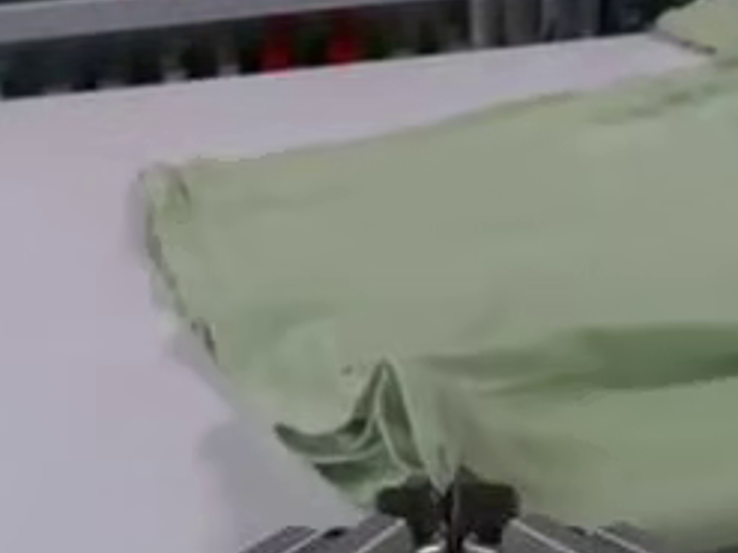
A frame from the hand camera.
true distance the point at (58, 506) to the point at (67, 88): 106.3cm
measured depth of the point at (43, 506): 29.8cm
proximity winner the point at (706, 73) vs the point at (58, 506): the point at (58, 506)
depth reading for the point at (67, 88): 127.0cm
dist the point at (461, 16) to the point at (676, 133): 92.9cm
